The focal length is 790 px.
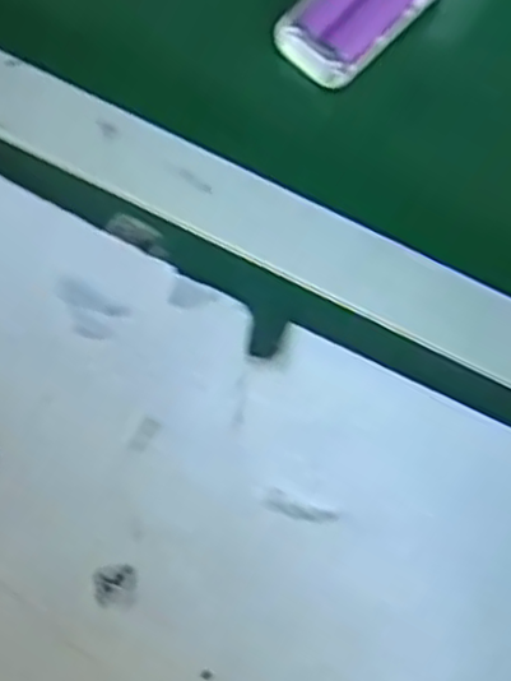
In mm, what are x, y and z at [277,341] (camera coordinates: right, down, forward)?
(9, 1, 358)

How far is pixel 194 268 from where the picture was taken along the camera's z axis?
0.37 m

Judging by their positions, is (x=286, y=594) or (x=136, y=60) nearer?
(x=286, y=594)

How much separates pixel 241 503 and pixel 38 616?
0.10 meters

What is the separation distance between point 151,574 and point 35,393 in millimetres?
91

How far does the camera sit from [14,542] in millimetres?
307

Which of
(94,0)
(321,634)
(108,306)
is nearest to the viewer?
(321,634)

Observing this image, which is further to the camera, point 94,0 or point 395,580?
point 94,0

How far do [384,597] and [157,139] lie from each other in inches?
9.20

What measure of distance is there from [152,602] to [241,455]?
7.2 cm

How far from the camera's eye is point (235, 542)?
32.4cm

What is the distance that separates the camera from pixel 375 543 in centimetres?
33.0

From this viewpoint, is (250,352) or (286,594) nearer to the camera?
(286,594)

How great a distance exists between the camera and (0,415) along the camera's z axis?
0.32 m

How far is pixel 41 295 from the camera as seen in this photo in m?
0.34

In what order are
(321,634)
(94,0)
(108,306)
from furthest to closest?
(94,0) → (108,306) → (321,634)

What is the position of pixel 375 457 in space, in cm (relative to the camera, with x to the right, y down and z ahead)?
(5.0, 5.0, 34.3)

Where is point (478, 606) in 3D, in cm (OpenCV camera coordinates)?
(9.0, 10.9, 32.8)

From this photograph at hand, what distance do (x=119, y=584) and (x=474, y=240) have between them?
738 millimetres

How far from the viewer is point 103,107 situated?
15.34 inches

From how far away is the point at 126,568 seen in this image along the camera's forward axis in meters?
0.31

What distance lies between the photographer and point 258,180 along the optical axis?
39.9 centimetres

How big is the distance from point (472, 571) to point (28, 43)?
44.0 centimetres
